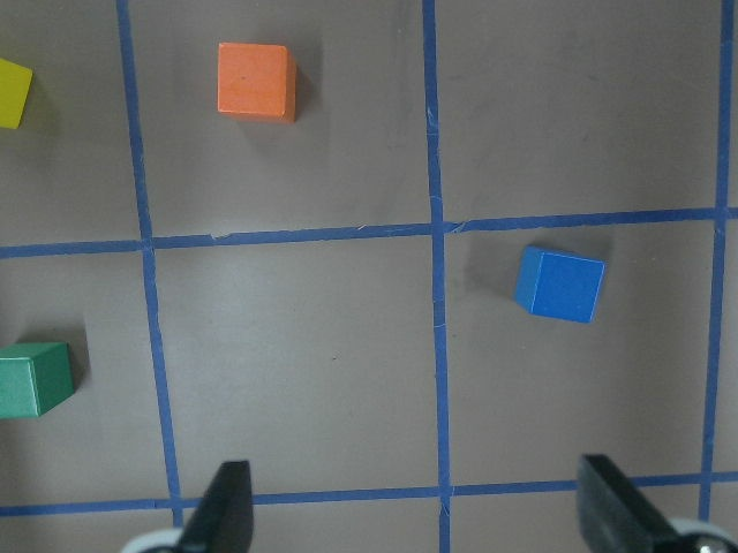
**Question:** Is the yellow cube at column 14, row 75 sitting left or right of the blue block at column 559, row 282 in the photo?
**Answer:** left

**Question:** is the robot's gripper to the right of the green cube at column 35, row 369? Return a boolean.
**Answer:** true

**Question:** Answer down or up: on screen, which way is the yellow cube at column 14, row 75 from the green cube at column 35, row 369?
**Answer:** up

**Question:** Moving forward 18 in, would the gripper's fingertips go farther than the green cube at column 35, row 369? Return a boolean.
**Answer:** true

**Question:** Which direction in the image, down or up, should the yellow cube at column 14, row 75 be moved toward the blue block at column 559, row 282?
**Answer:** down

